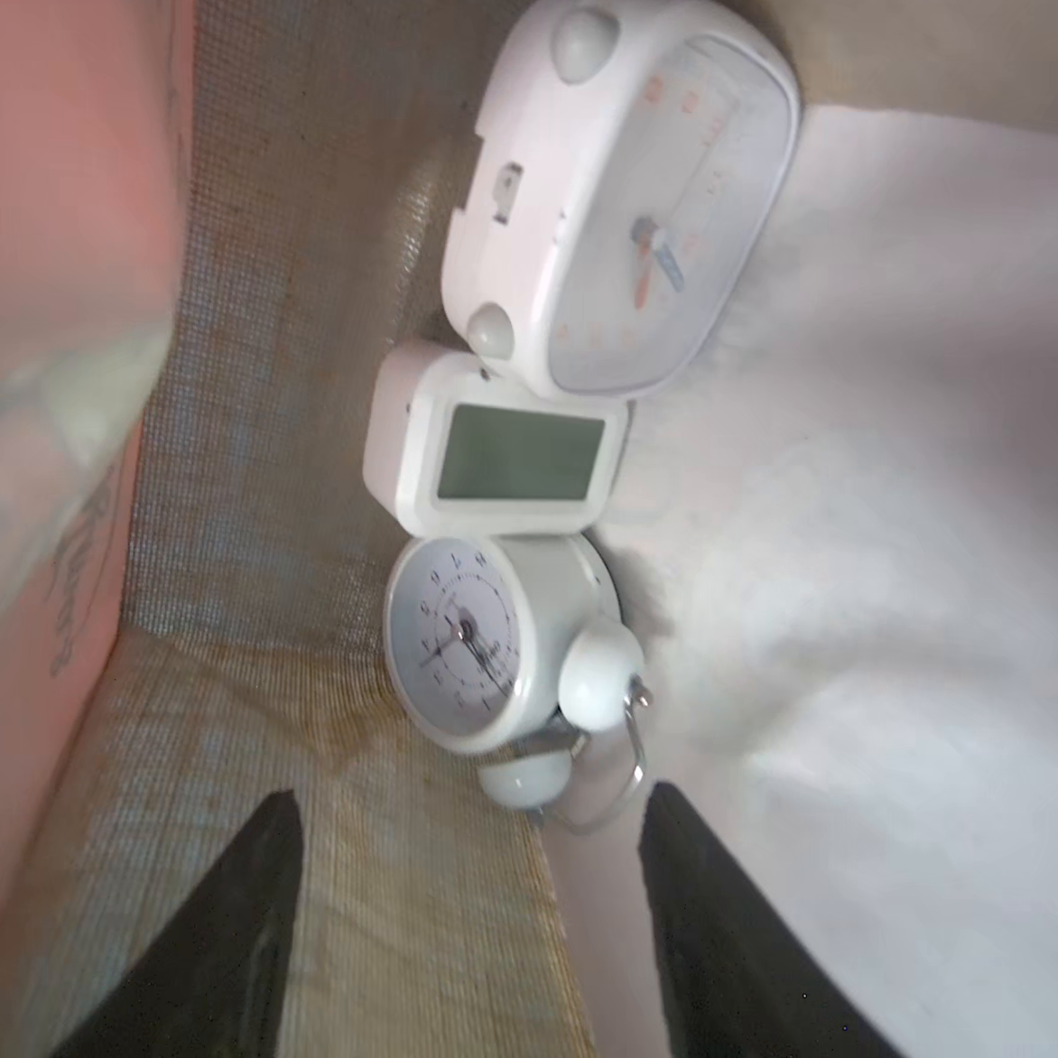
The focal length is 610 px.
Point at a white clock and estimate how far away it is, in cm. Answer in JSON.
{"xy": [636, 119], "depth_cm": 13.4}
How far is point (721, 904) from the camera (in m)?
0.071
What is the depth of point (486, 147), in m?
0.158
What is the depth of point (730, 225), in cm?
16.2
